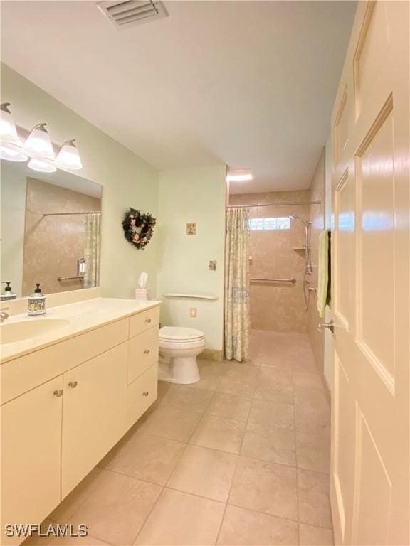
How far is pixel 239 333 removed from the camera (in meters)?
2.84

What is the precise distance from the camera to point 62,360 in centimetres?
103

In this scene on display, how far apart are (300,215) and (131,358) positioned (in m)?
3.43

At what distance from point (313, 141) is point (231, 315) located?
1964 mm

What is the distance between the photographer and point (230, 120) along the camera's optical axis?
6.46 ft

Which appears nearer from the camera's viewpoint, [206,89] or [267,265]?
[206,89]

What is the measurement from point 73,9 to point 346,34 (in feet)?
4.31

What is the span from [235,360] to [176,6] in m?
2.91

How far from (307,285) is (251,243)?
1252 millimetres

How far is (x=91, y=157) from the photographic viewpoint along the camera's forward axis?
2025 mm

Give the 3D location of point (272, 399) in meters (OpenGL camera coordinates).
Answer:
(0.57, -1.08, -2.09)

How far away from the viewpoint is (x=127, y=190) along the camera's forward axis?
2.48m

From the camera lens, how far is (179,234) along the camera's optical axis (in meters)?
3.03

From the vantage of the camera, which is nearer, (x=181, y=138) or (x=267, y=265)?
(x=181, y=138)

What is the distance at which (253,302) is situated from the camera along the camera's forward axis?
13.8ft

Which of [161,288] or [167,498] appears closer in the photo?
[167,498]

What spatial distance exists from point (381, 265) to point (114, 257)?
217 centimetres

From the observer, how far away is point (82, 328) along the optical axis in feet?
3.81

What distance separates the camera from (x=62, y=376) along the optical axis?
1.03 m

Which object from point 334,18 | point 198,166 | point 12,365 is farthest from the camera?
point 198,166

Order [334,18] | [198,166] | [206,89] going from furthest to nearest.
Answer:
[198,166]
[206,89]
[334,18]

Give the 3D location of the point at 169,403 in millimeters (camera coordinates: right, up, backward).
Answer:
(-288, -1067, -2004)

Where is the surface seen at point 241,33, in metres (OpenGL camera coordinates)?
(0.18, 1.20, -1.23)
